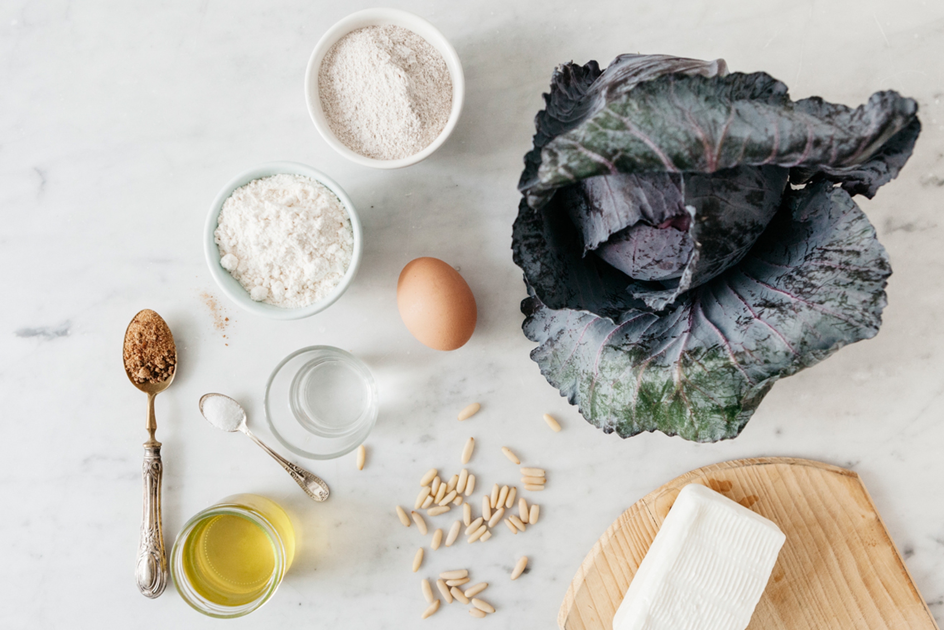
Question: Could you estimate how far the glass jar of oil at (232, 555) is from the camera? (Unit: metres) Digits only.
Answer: 0.456

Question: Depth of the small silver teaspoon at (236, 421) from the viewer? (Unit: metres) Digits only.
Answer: 0.465

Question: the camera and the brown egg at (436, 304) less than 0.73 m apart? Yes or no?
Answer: yes

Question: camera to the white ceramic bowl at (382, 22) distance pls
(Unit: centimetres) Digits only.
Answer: 43.2

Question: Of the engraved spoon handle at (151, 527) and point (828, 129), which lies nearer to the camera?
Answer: point (828, 129)

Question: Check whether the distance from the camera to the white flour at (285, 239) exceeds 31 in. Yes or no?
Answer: no

